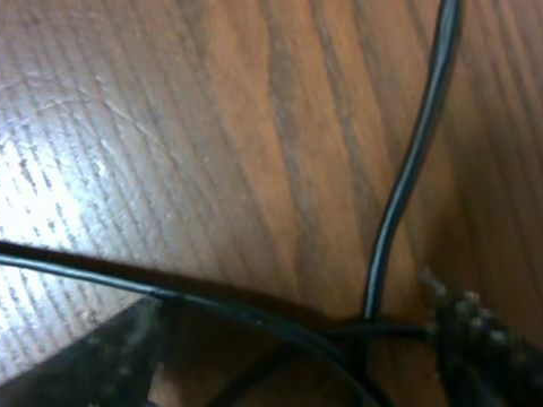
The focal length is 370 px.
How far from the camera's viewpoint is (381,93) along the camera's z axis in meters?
0.102

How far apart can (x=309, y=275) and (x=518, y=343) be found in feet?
0.166

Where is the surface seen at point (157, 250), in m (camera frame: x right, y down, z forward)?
(-0.030, 0.012, 0.099)

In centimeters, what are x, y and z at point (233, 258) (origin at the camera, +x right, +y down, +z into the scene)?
(-1.0, 1.5, 10.0)

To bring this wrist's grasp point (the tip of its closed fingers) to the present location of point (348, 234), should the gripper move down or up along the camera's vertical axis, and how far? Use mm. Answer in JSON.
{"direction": "up", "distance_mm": 26}

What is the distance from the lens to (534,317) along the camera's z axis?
0.353 ft

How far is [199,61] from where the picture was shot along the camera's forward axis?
0.098 meters

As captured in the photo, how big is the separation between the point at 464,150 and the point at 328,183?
0.137ft

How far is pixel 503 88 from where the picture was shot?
104 millimetres

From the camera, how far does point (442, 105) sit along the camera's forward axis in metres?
0.103

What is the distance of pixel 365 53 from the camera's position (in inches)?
3.98

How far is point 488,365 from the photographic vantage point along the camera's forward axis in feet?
0.252

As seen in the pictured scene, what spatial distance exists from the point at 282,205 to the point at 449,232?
5.0cm

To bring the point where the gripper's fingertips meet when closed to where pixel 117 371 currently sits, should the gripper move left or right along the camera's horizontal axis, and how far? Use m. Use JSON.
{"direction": "left", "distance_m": 0.039}

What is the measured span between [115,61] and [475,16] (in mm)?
101

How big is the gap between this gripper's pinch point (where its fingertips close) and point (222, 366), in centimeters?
2.1

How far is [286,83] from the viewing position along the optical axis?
0.100 metres

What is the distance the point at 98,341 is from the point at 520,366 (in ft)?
0.275

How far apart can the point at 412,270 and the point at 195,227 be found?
63mm

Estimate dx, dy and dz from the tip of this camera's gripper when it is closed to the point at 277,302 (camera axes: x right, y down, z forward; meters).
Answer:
(-0.002, -0.007, 0.007)

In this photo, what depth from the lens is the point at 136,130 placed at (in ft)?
0.319

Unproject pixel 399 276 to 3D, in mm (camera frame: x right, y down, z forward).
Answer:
(37, 21, 104)
